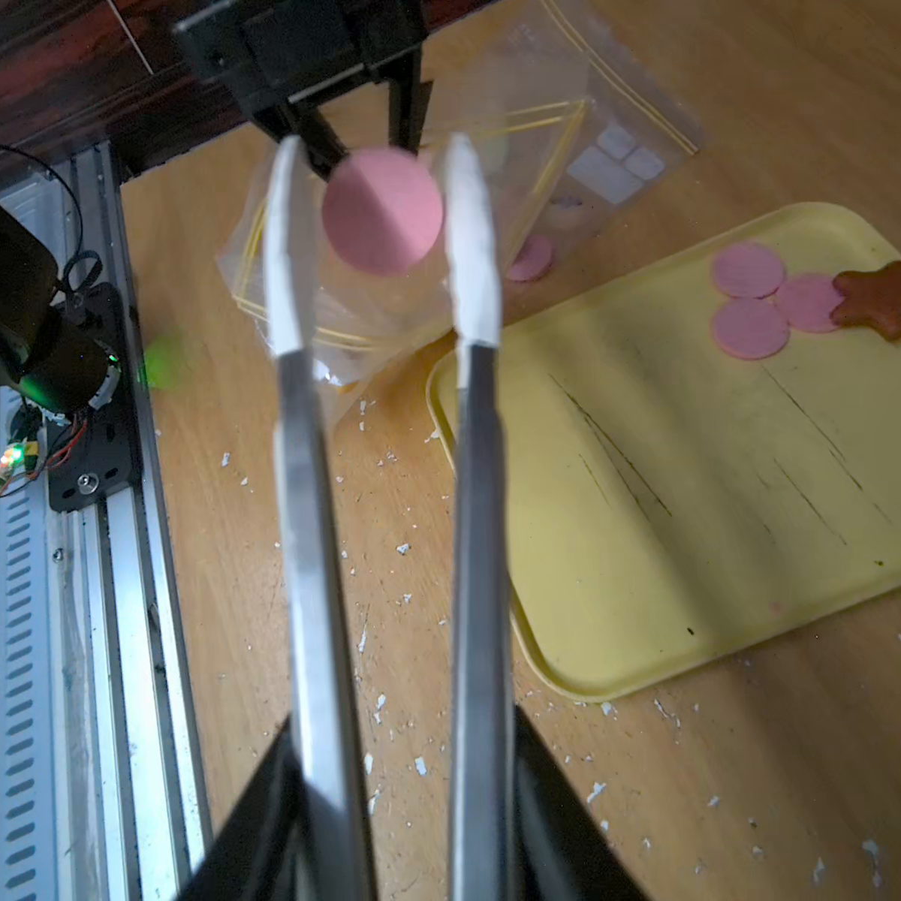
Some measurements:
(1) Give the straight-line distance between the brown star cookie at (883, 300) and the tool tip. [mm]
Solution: around 387 millimeters
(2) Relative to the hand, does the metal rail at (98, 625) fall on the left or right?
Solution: left
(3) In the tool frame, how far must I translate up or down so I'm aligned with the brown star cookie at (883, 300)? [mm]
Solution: 25 millimeters up
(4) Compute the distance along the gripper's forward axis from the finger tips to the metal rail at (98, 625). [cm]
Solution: around 19.1 centimeters
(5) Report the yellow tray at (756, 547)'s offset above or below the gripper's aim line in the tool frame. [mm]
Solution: 82 millimeters down
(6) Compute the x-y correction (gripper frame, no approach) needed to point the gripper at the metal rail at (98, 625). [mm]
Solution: 201 millimeters left and 166 millimeters down
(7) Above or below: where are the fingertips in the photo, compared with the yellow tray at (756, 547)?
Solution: below
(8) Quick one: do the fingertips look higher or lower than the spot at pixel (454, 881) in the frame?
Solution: higher
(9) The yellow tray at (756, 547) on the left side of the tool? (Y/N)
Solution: N
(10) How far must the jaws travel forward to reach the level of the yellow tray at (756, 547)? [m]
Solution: around 0.163 meters
